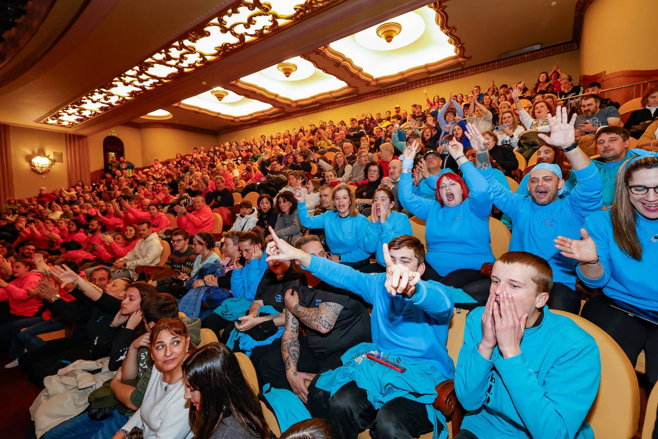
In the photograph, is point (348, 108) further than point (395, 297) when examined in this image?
Yes

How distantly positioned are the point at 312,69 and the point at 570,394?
35.8 ft

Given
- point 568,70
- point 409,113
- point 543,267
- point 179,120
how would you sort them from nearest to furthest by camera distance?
point 543,267
point 568,70
point 409,113
point 179,120

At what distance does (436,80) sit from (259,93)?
216 inches

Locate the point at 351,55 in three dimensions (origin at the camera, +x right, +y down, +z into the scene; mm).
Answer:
(603, -4439, 9344)

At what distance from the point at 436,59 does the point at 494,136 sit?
22.7 ft

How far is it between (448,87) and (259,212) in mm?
7787

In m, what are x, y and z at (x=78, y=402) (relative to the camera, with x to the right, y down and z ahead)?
(-1.55, 1.13, 2.14)

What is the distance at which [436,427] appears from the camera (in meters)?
1.29

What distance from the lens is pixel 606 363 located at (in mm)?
1117

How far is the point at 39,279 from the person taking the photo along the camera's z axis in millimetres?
3861

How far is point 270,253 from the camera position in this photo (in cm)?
145

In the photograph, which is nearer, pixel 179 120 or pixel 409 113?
pixel 409 113

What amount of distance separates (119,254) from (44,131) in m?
9.68

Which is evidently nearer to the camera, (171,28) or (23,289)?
(23,289)

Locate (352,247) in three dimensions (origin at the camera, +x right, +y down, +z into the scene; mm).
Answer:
(201, 238, 2984)

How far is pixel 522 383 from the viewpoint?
3.12 ft

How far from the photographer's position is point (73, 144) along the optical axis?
39.7 feet

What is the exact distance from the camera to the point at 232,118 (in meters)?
14.5

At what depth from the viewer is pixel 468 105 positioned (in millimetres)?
7000

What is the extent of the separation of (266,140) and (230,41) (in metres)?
5.25

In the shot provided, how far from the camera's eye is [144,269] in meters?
4.29

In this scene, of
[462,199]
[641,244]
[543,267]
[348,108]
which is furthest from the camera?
[348,108]
